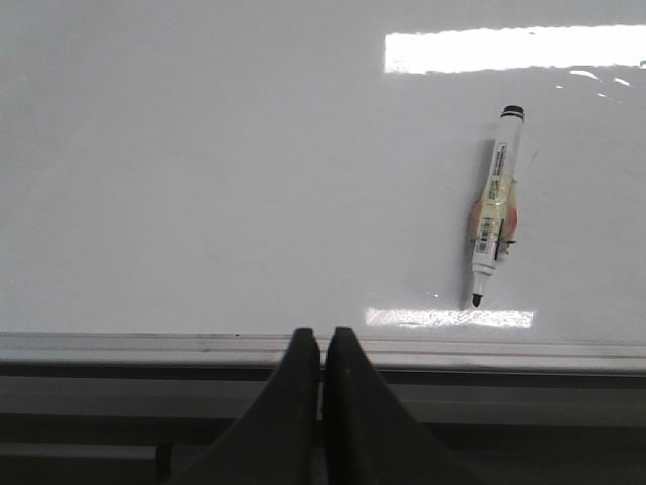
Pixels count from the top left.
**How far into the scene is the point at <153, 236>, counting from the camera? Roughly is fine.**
About 0.34 m.

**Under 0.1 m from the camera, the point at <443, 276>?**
No.

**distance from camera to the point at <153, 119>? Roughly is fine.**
About 0.37 m.

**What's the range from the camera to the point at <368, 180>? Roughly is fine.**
About 0.35 m.

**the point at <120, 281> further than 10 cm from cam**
Yes.

